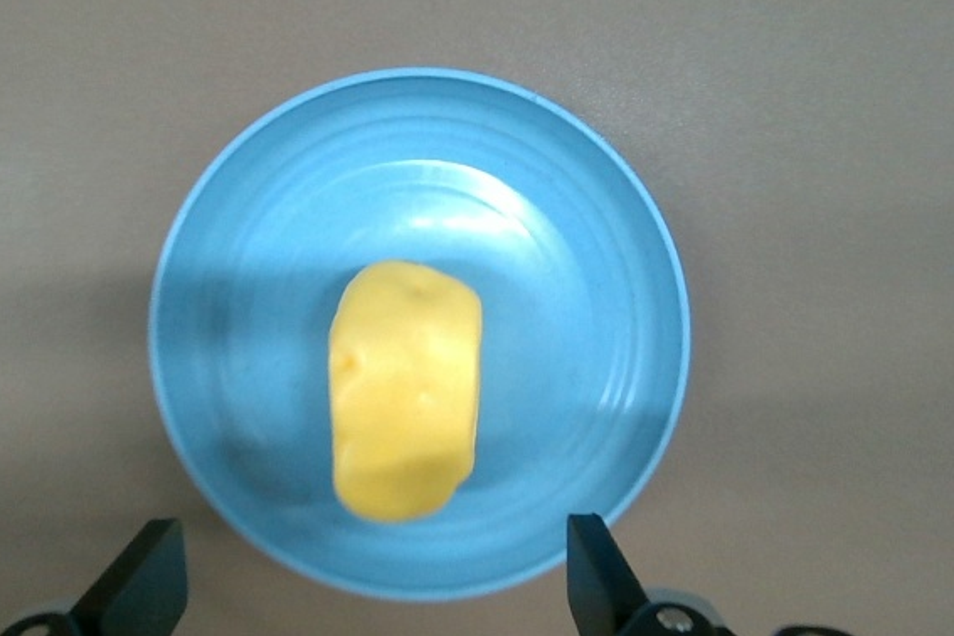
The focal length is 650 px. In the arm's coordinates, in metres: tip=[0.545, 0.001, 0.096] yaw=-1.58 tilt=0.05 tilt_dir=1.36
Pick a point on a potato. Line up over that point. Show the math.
Potato: pixel (406, 389)
Where the gripper would land: (393, 456)
Offset right in the image ≈ 0.005 m
Offset up in the image ≈ 0.023 m
Image right, in the arm's axes = (cos(yaw), sin(yaw)) = (cos(-1.58), sin(-1.58)) = (-0.009, -1.000)
Image up, in the arm's axes = (-sin(yaw), cos(yaw)) = (1.000, -0.009)
Move = offset right * image right + offset up * image up = 0.005 * (-0.009, -1.000) + 0.023 * (1.000, -0.009) = (0.023, -0.005) m
Target = tip + move = (0.545, 0.001) + (0.023, -0.005) = (0.568, -0.004) m
Length of the move = sqrt(0.023^2 + (-0.005)^2) = 0.024 m
Lined up to begin with (within 0.02 m)? 0.024 >= 0.02, so no
